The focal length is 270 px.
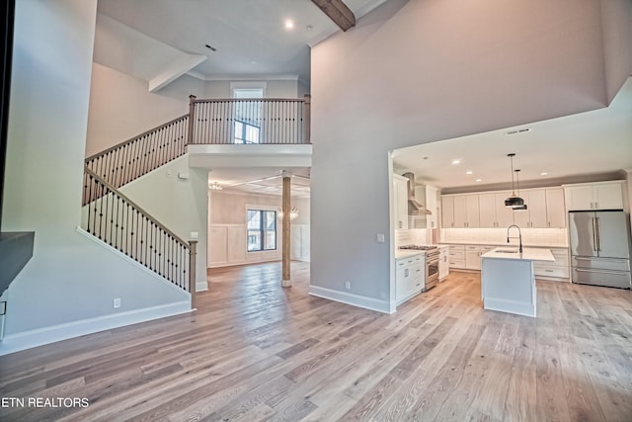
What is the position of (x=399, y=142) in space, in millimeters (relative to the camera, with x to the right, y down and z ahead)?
(1364, -1114, 4402)

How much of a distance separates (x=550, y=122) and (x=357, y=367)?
11.8 ft

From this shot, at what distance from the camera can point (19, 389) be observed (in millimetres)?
2342

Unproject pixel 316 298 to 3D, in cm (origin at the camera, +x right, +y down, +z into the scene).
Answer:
(1, 170, 521)

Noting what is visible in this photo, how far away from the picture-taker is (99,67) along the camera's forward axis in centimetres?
613

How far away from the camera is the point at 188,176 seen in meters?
5.89

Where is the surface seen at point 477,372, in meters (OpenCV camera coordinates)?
(1.57, 1.57, 2.62)

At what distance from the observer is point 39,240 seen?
128 inches

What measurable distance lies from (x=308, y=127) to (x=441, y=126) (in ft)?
9.64

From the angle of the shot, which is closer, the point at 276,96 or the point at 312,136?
the point at 312,136

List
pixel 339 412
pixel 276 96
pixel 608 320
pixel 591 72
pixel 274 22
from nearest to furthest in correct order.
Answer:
pixel 339 412 < pixel 591 72 < pixel 608 320 < pixel 274 22 < pixel 276 96

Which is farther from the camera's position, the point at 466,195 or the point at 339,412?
the point at 466,195

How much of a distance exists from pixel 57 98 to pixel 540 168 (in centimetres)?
855

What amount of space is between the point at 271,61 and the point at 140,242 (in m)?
5.18

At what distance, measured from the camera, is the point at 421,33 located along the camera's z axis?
4230mm

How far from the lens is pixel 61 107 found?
3430mm

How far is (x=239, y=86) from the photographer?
762 cm

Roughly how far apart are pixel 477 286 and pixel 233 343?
559cm

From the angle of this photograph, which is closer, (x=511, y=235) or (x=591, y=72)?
(x=591, y=72)

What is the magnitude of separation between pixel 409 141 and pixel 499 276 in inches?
108

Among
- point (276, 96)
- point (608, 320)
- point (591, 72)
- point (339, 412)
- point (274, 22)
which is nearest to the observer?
point (339, 412)

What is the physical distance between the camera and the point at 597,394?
226cm

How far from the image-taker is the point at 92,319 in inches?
141
